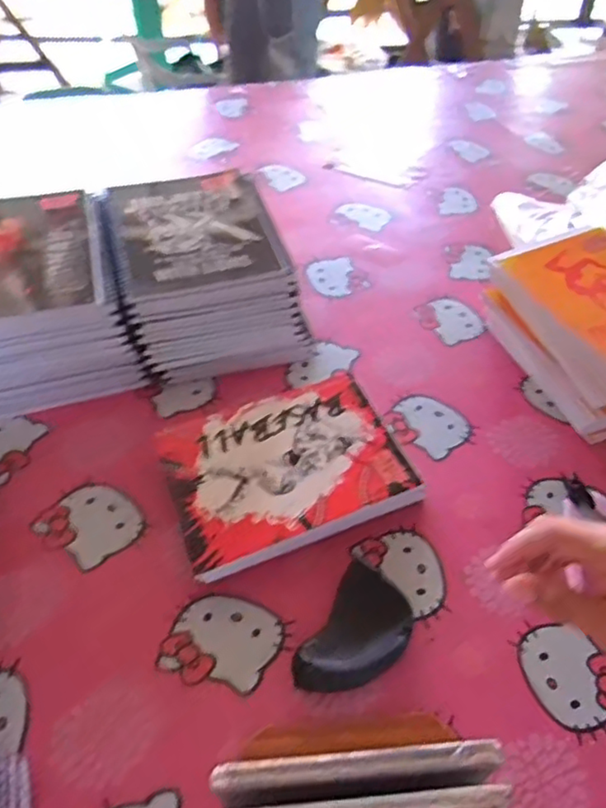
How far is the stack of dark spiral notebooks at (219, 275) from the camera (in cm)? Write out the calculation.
Edges: (183, 179), (229, 373)
True size ≈ 21.4 cm
Apparent size = √((229 − 183)² + (373 − 179)²) = 199 px
Focal length ≈ 620 px
Depth = focal length × true size / apparent size = 620 × 21.4 / 199 = 66.7 cm
